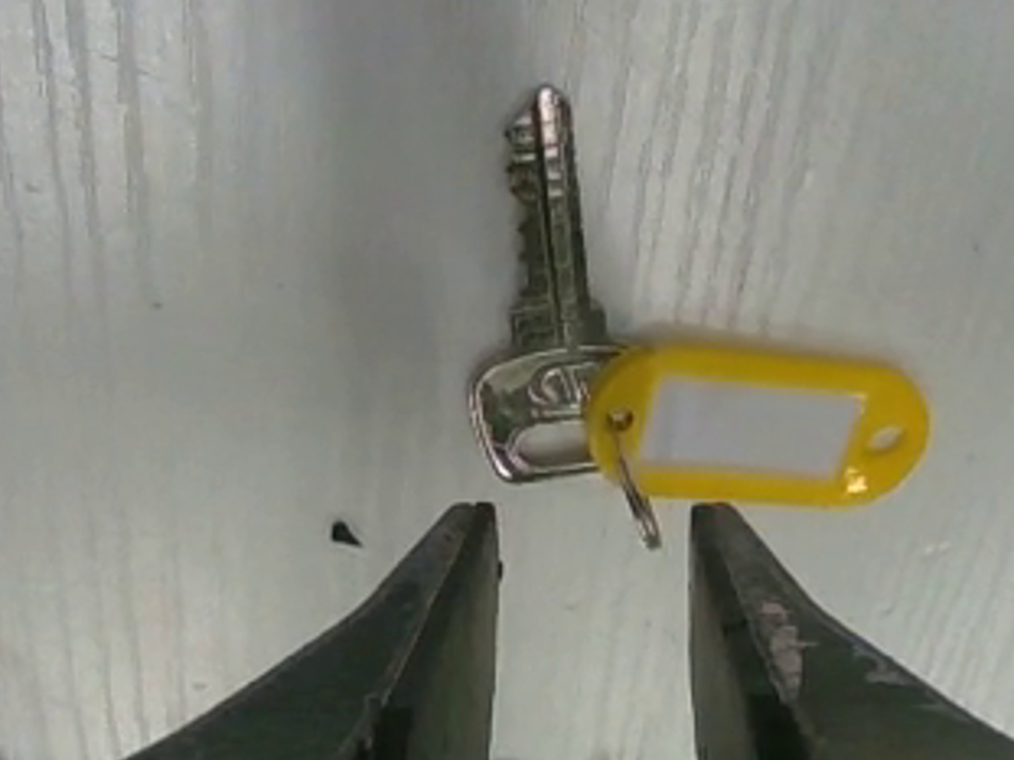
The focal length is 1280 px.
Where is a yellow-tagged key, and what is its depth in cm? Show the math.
Position in the image: (692, 419)
Edge pixels: (588, 426), (930, 421)
Size in pixels = √((930 − 588)² + (426 − 421)²) = 342 px
Physical size ≈ 4.8 cm
Depth = focal length × physical size ÷ size in pixels = 1280 × 4.8 ÷ 342 = 18.0 cm
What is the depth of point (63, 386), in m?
0.153
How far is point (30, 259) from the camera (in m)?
0.144
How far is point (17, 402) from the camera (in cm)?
15.3
